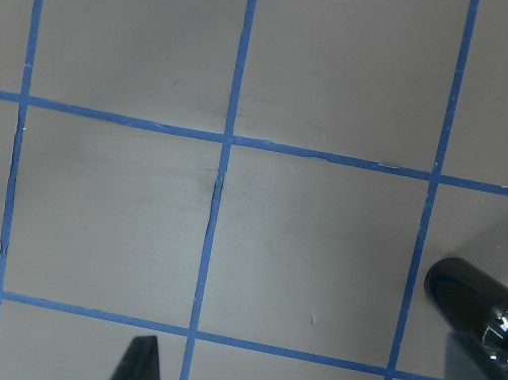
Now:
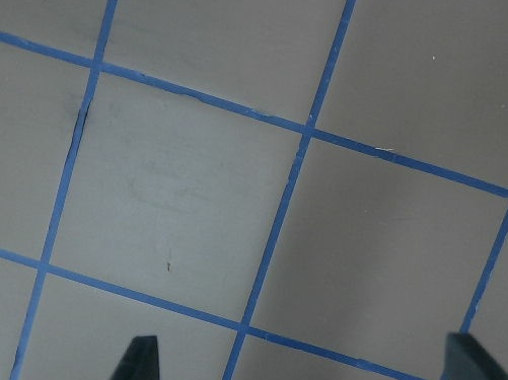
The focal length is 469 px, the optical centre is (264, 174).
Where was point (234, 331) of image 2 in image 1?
[381, 377]
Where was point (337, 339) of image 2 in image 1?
hidden
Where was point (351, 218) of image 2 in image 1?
[485, 256]
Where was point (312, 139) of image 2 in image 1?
[440, 185]
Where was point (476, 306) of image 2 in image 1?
out of view
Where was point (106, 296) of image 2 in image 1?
[255, 355]
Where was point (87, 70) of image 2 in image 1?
[219, 145]
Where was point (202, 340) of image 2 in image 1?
out of view
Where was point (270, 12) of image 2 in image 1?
[387, 71]
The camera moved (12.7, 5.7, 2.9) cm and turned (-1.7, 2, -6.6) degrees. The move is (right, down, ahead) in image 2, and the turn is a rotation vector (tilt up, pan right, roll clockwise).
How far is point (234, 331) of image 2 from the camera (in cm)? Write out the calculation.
Match in image 1: (381, 377)
Lens distortion: small
Without the rotation = (381, 377) rotated by (1.7, -2, 6.6) degrees = (340, 370)
Parallax in x = 340 - 234 = 106 px
Pixels from centre = 340 - 264 = 76 px
Depth = (focal length * move right - pixels from centre * move ahead) / parallax = (469 * 12.7 - 76 * 2.9) / 106 = (5956.3 - 220.4) / 106 = 5735.9 / 106 = 54.1 cm
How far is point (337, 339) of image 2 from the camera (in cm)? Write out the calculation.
Match in image 1: hidden, so can't triangulate
Depth ~ 54.0 cm
